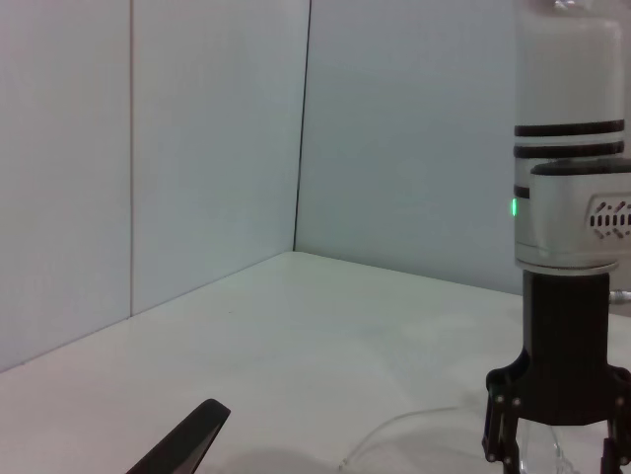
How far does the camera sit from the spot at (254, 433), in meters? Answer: 0.47 meters
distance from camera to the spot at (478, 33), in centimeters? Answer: 84 centimeters
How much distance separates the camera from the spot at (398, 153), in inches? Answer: 36 inches
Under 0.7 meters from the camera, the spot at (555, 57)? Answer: yes
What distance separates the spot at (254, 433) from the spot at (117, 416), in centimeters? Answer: 11 centimeters
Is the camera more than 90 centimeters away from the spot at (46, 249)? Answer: no
